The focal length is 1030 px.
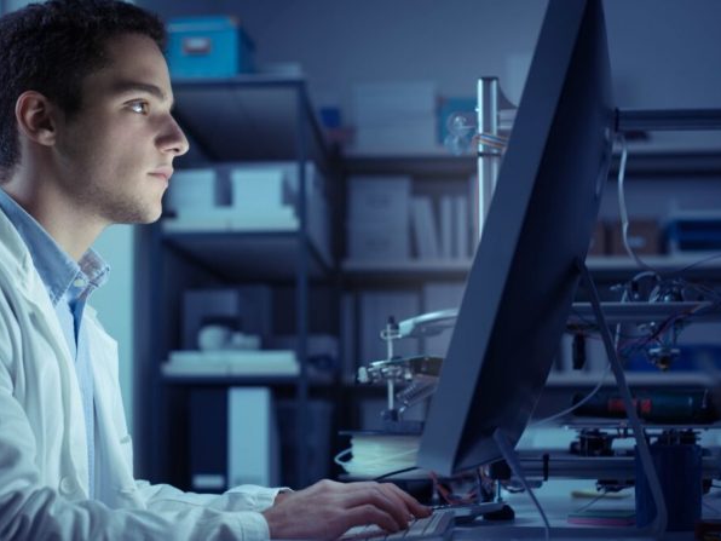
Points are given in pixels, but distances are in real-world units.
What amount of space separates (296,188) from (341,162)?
2.98ft

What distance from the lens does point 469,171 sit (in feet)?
13.3

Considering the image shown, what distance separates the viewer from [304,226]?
2875mm

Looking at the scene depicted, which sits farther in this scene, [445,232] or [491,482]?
[445,232]

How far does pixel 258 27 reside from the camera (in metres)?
4.21

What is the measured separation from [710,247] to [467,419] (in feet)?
10.6

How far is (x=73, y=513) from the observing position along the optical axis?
90 cm

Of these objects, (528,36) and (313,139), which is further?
(528,36)

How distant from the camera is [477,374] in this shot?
67cm

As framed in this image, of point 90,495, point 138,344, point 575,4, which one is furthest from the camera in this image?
point 138,344

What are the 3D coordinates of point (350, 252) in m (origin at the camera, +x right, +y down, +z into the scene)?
(-0.04, -0.07, 3.81)

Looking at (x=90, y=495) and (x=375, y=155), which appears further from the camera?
(x=375, y=155)

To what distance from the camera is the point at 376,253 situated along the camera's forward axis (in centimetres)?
380

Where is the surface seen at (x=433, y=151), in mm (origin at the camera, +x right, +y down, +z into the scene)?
(267, -433, 3768)

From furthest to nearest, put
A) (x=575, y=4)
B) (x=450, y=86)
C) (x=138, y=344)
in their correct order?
(x=450, y=86)
(x=138, y=344)
(x=575, y=4)

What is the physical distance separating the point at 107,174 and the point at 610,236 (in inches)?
104

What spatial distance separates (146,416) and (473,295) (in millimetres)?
2385

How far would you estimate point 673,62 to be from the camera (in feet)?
13.4

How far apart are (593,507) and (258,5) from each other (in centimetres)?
330

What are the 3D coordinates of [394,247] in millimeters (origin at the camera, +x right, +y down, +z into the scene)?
(126, -85, 3786)

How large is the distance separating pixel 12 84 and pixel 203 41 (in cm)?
164

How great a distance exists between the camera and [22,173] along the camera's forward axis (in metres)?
1.34

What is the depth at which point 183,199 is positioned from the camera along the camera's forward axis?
9.60 feet
